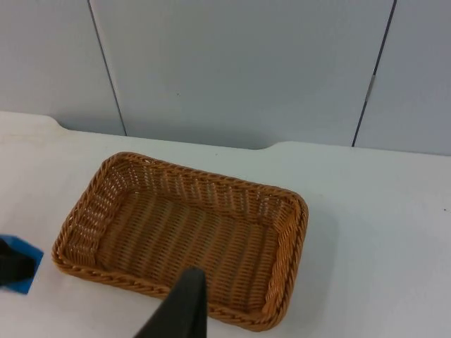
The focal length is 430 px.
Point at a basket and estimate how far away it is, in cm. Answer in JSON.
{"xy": [99, 212], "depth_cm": 60.3}
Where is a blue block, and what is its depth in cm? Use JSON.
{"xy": [32, 254], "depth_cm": 46.8}
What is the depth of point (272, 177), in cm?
68.3
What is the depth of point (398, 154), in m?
0.711
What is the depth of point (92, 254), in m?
0.580
